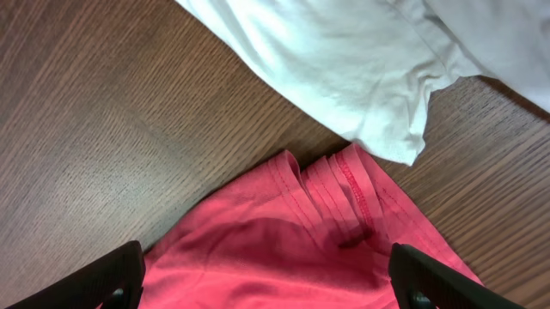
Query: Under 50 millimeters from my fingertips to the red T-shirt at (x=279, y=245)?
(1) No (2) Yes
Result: (1) No
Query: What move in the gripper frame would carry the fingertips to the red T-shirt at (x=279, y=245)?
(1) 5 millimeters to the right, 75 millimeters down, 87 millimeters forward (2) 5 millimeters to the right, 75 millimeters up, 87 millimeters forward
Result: (1) 5 millimeters to the right, 75 millimeters down, 87 millimeters forward
